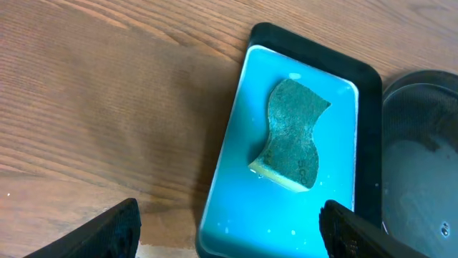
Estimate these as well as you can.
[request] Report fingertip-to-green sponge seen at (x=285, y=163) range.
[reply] Straight-line range from the fingertips to the green sponge: 15.4cm.
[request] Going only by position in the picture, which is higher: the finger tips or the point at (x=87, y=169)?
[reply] The point at (x=87, y=169) is higher in the picture.
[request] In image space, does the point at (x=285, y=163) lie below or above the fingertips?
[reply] In the image, the point at (x=285, y=163) is above the fingertips.
